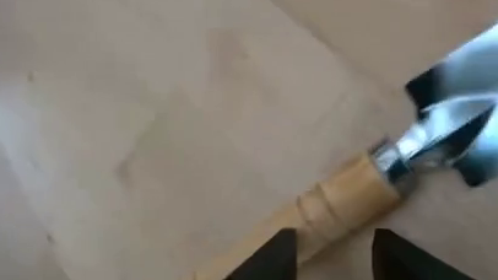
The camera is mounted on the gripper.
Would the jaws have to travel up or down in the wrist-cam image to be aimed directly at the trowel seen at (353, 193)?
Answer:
up
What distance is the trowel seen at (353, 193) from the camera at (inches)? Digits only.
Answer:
3.9
